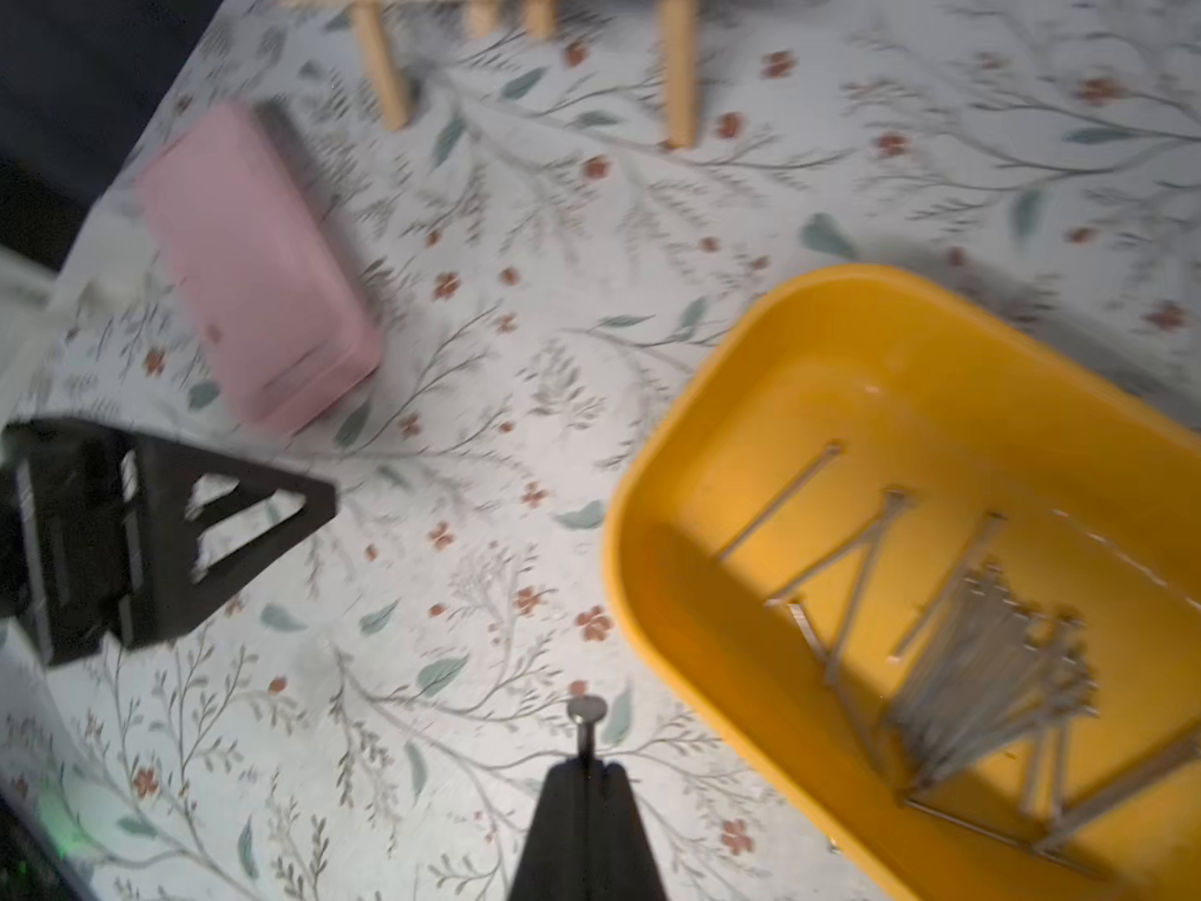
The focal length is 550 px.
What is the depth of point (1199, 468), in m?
0.18
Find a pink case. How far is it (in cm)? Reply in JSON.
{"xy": [287, 331], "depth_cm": 30.3}
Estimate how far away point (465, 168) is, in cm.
33.3
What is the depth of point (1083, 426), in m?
0.20
